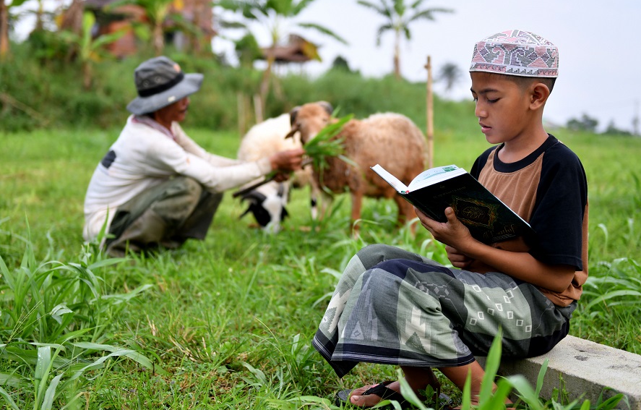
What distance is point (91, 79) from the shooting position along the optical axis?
15.8m

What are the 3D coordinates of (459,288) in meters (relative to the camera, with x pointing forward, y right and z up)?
(2.13, 0.48, -0.29)

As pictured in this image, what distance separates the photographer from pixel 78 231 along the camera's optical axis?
5.18 metres

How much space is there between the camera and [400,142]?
18.3ft

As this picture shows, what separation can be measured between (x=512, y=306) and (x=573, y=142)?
13717 mm

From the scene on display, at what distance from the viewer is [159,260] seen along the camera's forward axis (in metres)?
4.17

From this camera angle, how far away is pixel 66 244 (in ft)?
15.3

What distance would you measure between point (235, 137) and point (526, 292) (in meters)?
13.5

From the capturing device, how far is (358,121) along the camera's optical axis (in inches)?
223

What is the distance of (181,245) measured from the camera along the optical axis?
193 inches

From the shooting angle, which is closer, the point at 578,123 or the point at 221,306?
the point at 221,306

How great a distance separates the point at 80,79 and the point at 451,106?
559 inches

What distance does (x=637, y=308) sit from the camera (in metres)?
3.12

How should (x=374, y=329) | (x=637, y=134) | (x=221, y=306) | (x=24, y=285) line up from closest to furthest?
1. (x=374, y=329)
2. (x=24, y=285)
3. (x=221, y=306)
4. (x=637, y=134)

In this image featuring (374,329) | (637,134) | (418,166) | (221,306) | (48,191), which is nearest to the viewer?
(374,329)

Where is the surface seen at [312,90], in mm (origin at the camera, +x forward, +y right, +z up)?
(19847, -253, 3673)

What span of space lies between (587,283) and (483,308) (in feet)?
5.03

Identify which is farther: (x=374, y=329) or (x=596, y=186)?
(x=596, y=186)

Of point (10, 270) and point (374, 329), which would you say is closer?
point (374, 329)

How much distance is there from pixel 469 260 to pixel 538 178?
0.43 meters

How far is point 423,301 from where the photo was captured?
6.81 feet

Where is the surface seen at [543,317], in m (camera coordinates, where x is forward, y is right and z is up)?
(2.21, 0.80, -0.40)

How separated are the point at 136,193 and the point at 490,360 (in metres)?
3.75
